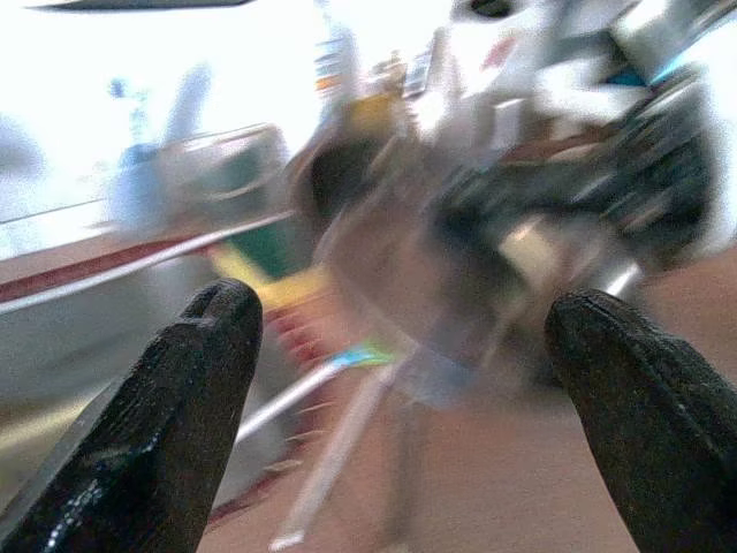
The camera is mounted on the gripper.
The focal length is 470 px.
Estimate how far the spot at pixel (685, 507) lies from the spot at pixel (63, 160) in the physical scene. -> Around 55.1 cm.
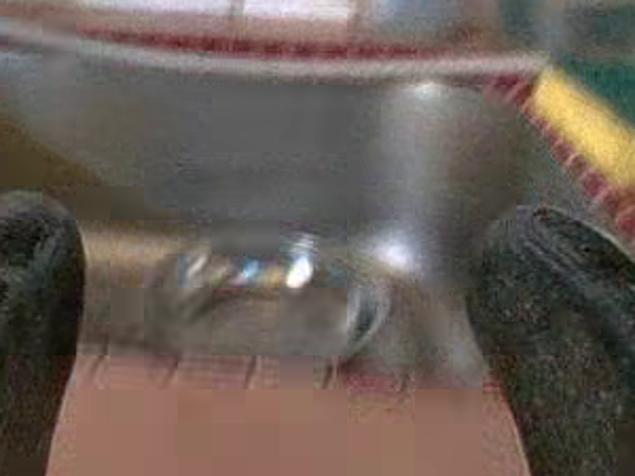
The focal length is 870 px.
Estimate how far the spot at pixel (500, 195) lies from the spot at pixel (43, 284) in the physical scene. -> Around 41.7 cm.
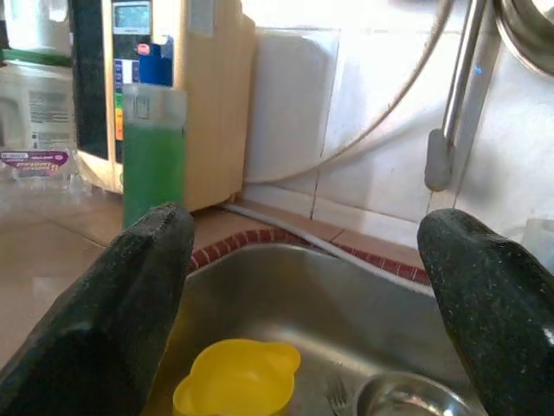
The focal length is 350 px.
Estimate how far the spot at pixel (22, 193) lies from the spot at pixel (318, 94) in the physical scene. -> Around 42.2 cm.
